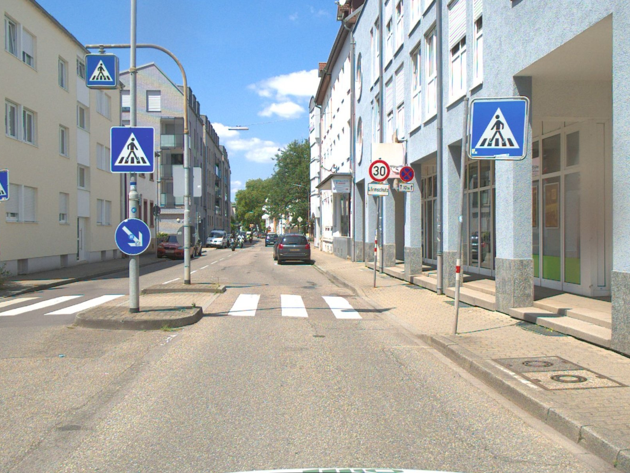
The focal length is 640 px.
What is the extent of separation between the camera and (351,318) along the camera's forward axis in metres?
12.0

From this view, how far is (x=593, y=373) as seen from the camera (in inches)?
253

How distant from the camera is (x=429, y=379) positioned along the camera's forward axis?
681 centimetres

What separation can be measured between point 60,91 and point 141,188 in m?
15.4

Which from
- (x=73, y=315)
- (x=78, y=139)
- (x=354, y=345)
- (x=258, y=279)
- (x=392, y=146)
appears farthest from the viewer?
(x=78, y=139)

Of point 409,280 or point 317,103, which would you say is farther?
point 317,103

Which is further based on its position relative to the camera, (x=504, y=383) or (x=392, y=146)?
(x=392, y=146)

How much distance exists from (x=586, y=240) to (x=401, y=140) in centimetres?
846

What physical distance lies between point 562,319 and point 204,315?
626 cm

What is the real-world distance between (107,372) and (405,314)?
6.76 meters

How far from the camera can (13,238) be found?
22136 mm

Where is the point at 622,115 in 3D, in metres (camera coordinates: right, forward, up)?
(3.66, 7.53, 1.37)

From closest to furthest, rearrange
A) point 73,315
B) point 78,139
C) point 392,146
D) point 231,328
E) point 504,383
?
point 504,383 < point 231,328 < point 73,315 < point 392,146 < point 78,139

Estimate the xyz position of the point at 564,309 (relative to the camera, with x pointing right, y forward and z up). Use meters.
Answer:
(3.86, 9.82, -1.08)

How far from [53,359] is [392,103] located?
52.5 ft

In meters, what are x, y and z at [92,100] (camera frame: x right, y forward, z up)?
(-11.06, 31.66, 6.45)

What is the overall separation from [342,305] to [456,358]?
604 centimetres

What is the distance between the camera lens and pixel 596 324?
866 centimetres

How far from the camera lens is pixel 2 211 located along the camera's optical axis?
2127 cm

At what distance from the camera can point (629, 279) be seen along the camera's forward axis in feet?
24.3

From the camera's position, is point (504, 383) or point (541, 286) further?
point (541, 286)

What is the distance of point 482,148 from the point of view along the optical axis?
11.0 m

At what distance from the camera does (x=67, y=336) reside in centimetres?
1015
